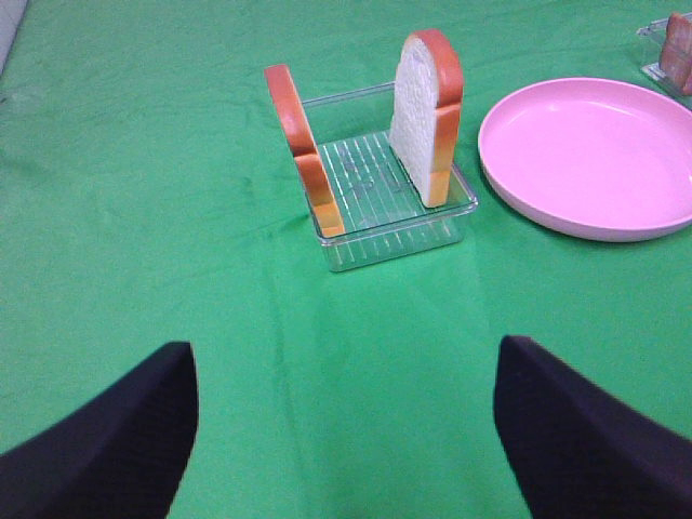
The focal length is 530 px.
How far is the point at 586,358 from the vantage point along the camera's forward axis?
383 millimetres

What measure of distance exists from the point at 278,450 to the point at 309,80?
0.442m

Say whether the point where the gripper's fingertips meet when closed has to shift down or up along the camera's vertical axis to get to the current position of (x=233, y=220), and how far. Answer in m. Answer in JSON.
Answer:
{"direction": "up", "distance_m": 0.047}

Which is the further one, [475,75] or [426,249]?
[475,75]

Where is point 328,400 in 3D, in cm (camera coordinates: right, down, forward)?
(-1.1, 11.6, 37.5)

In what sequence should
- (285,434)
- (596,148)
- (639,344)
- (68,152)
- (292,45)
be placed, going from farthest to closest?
1. (292,45)
2. (68,152)
3. (596,148)
4. (639,344)
5. (285,434)

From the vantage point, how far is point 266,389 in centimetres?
38.5

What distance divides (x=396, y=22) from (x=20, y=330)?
0.574 metres

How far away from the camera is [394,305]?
424mm

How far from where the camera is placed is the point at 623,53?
63.6 centimetres

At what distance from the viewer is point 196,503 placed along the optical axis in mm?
338

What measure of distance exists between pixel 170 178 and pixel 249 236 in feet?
0.409

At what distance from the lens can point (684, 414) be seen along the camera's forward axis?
0.352 metres

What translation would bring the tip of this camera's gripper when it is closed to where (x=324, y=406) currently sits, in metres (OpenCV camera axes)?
(-0.013, 0.087, 0.252)

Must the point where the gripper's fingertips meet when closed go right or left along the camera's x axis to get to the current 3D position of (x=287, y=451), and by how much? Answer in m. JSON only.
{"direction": "left", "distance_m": 0.037}

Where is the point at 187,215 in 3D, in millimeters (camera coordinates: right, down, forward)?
(-149, -19, 509)

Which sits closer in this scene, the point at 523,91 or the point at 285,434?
the point at 285,434

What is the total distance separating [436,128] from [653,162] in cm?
22.5

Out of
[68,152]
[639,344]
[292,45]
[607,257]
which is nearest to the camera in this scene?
[639,344]

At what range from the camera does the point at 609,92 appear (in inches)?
21.52

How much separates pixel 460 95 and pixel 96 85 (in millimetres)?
483

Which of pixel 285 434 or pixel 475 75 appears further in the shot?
pixel 475 75

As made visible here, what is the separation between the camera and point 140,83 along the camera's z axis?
26.38 inches

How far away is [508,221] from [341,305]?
0.170 metres

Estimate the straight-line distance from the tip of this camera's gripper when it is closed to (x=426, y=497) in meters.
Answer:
0.251

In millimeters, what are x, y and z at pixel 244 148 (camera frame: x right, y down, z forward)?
(-106, -93, 570)

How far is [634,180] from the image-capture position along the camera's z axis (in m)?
0.489
